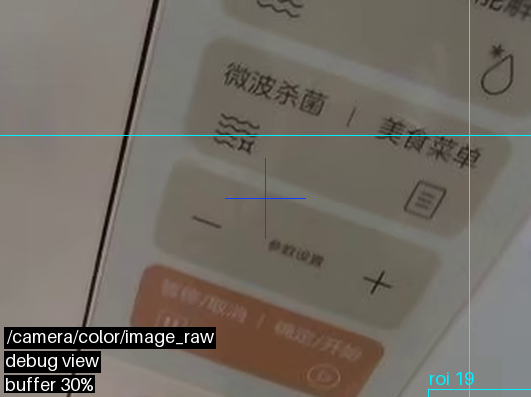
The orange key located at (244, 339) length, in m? 0.059 meters
